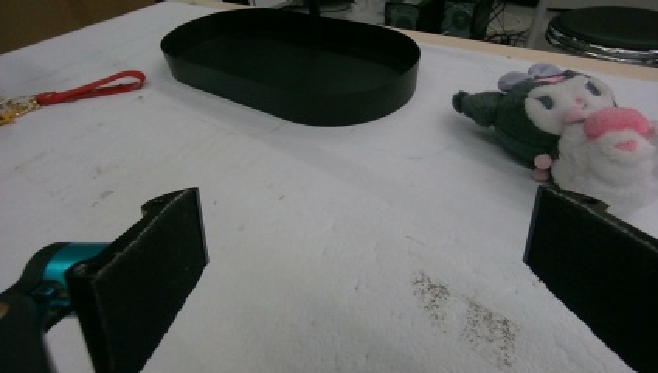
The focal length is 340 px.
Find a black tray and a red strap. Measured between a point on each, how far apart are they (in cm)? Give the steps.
Black tray: pixel (318, 70), depth ≈ 35.2 cm
Red strap: pixel (90, 90), depth ≈ 35.0 cm
Offset in the image plane ≈ 23.9 cm
Depth offset = 35.2 - 35.0 = 0.2 cm
Straight-line distance = √(offset in the image plane² + depth offset²) = √(23.9² + 0.2²) = 23.9 cm
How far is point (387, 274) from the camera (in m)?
0.17
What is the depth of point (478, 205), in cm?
20.5
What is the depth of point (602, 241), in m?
0.07
